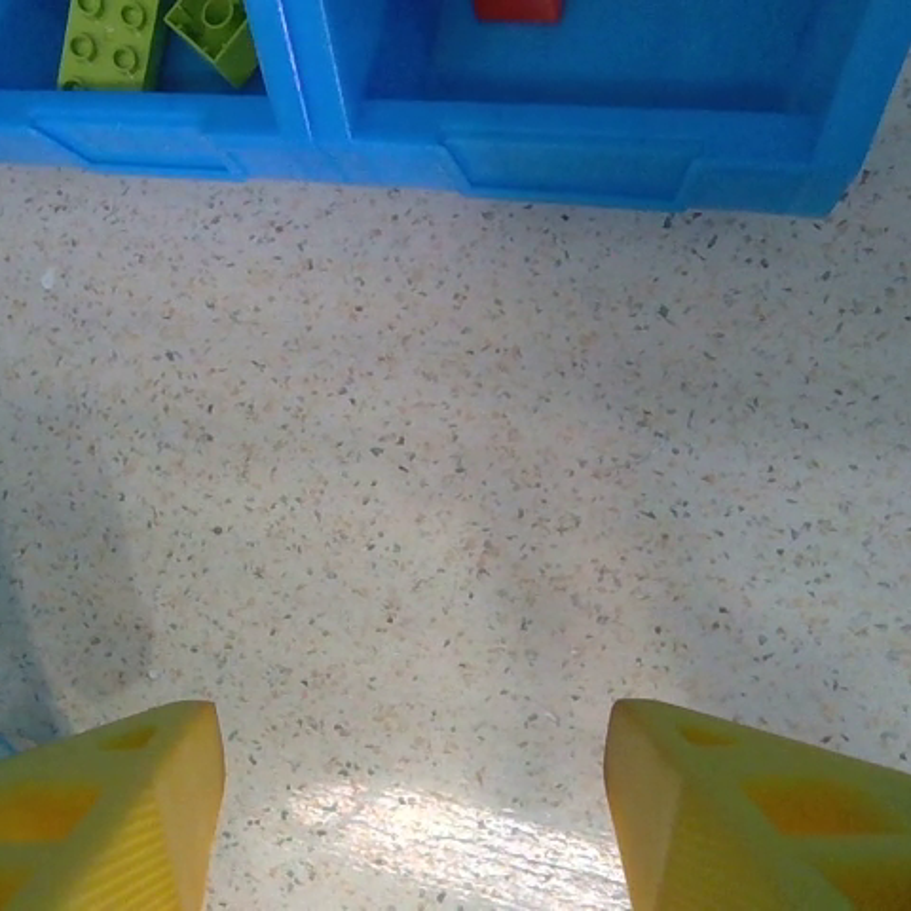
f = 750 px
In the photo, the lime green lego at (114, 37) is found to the left of the gripper.
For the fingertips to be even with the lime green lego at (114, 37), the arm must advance 256 millimeters.
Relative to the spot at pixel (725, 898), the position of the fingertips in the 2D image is higher.
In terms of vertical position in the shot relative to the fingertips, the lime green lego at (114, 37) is further up.
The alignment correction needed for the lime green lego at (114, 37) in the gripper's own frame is 112 millimeters left and 94 millimeters up.
